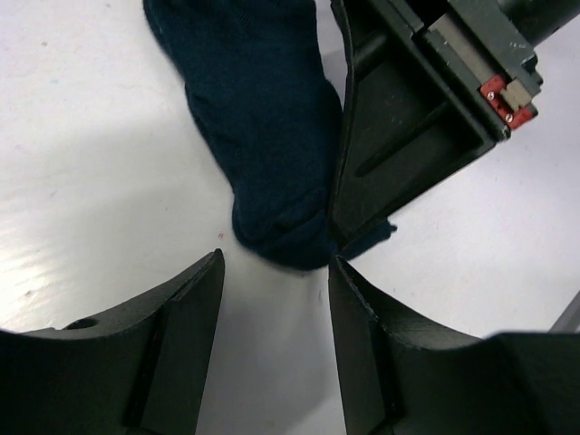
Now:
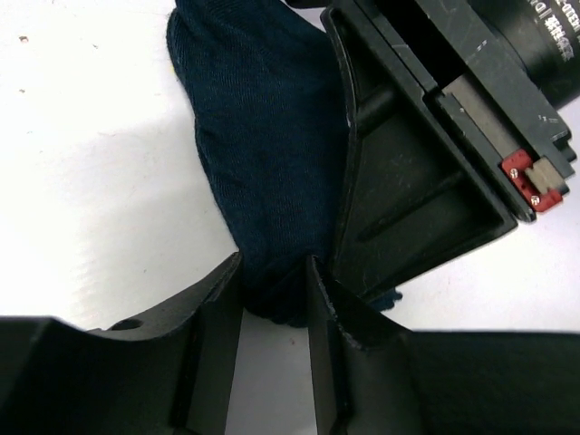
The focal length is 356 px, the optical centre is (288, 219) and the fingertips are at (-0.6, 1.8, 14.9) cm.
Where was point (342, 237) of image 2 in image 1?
[341, 173]
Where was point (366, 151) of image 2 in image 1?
[362, 93]
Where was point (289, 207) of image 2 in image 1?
[286, 158]
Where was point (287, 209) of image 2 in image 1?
[285, 161]
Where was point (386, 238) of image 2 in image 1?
[381, 172]
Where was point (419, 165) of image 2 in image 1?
[408, 103]
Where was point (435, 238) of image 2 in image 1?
[424, 168]
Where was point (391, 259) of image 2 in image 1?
[386, 190]
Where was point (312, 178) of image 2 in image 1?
[301, 130]
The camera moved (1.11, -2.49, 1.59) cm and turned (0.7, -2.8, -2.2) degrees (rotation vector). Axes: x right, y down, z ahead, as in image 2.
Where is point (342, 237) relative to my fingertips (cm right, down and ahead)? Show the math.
Same point in image 1: (341, 173)
Lens distortion: small
Corrected for the turn = (341, 173) rotated by (-0.7, 2.8, 2.2) degrees = (360, 179)
Shift in y = 179 - 237 = -58 px
Pixels from centre = 179 - 219 = -40 px
Depth = (focal length * move down - pixels from centre * move ahead) / shift = (356 * (-2.49) - (-40) * 1.59) / (-58) = (-886.44 - (-63.6)) / (-58) = -822.84 / (-58) = 14.2 cm
Right of the camera = (x - centre x) * depth / focal length = (342 - 288) * 14.2 / 356 = 2.2 cm
Down from the camera = (y - centre y) * depth / focal length = (237 - 219) * 14.2 / 356 = 0.7 cm
Offset = (right, down, depth) - fingertips = (2.2, 0.7, 14.2) - (-0.6, 1.8, 14.9) = (2.8, -1.1, -0.7) cm
Between the fingers? maybe
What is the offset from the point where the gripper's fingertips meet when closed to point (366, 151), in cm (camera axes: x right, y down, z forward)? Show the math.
Same point in image 1: (362, 93)
Lens distortion: small
Corrected for the turn = (362, 93) rotated by (-0.7, 2.8, 2.2) degrees = (385, 100)
Shift in y = 100 - 151 = -51 px
Pixels from centre = 100 - 219 = -119 px
Depth = (focal length * move down - pixels from centre * move ahead) / shift = (356 * (-2.49) - (-119) * 1.59) / (-51) = (-886.44 - (-189.21)) / (-51) = -697.23 / (-51) = 13.7 cm
Right of the camera = (x - centre x) * depth / focal length = (366 - 288) * 13.7 / 356 = 3.0 cm
Down from the camera = (y - centre y) * depth / focal length = (151 - 219) * 13.7 / 356 = -2.6 cm
Offset = (right, down, depth) - fingertips = (3.0, -2.6, 13.7) - (-0.6, 1.8, 14.9) = (3.6, -4.4, -1.2) cm
Between the fingers? no
